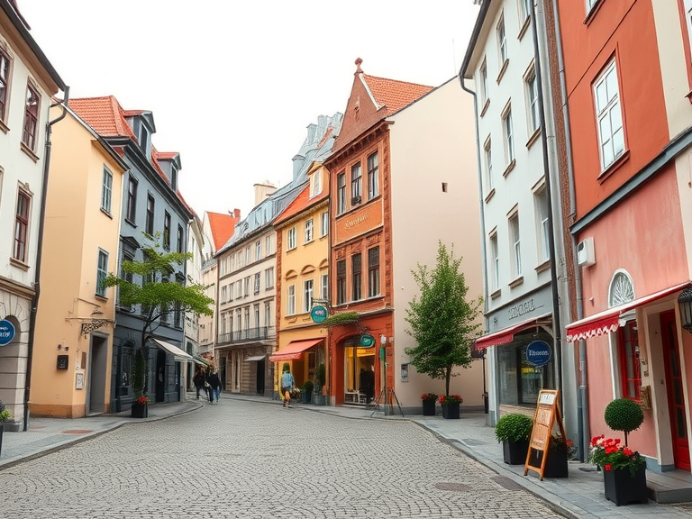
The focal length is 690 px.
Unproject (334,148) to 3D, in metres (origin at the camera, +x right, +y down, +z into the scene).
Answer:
(-0.59, -5.79, 35.97)

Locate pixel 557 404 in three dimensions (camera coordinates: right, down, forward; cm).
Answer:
(311, 213, 1029)

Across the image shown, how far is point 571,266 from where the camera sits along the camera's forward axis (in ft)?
43.0

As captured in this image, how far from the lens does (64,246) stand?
75.7 ft

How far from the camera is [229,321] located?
177ft

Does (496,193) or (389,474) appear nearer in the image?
(389,474)

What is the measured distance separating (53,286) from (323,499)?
17.2 metres

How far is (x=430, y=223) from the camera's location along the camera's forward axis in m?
29.7

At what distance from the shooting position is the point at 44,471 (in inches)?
442

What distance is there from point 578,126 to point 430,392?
17304 millimetres

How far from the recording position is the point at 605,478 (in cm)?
852

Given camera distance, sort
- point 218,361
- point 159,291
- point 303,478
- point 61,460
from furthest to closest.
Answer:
point 218,361 → point 159,291 → point 61,460 → point 303,478

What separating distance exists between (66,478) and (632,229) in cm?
934

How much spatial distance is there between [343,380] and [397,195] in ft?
30.5

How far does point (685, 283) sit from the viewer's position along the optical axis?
27.3 ft

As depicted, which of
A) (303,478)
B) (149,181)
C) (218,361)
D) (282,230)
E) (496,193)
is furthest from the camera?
(218,361)

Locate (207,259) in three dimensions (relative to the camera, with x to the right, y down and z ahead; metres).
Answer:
(-13.01, 0.04, 64.65)

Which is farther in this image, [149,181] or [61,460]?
[149,181]

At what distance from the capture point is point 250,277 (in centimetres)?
4942

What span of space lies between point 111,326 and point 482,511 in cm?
2066

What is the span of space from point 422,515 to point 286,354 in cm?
2790

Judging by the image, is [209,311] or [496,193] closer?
[496,193]

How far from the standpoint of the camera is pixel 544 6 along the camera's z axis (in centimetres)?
1451
